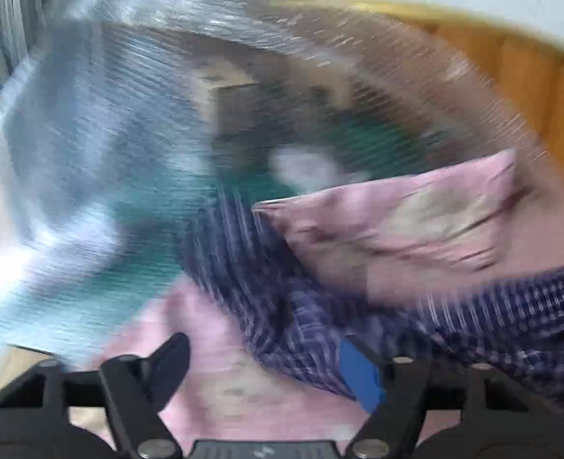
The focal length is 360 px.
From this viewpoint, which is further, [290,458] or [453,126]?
[453,126]

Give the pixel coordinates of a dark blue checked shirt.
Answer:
(359,316)

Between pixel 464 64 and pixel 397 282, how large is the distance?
12.16 inches

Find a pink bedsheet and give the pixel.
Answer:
[214,365]

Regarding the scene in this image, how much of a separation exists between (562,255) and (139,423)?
1.570ft

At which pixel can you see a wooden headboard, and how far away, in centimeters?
(555,97), 35.9 centimeters

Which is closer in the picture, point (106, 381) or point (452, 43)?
point (106, 381)

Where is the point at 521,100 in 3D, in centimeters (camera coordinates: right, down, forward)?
(32.7, -18.3, 39.5)

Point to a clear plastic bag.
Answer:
(165,122)

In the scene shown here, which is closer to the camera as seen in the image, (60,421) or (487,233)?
(60,421)

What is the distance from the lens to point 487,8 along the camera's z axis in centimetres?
35.7

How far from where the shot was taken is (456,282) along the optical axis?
13.00 inches

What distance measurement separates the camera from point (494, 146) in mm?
421

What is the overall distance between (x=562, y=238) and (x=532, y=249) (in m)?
0.072

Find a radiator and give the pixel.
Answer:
(1, 0)

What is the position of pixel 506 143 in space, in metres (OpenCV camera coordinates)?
(0.302, -0.121, 0.411)

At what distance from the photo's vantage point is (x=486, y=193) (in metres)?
0.396

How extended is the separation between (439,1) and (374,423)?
20.46 inches

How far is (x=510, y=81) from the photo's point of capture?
1.282 ft

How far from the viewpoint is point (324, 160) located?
0.459 meters

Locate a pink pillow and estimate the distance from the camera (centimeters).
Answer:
(407, 210), 38.7 centimeters

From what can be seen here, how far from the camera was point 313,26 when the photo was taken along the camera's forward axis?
1.352ft

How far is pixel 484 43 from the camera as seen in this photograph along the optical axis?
1.260 feet
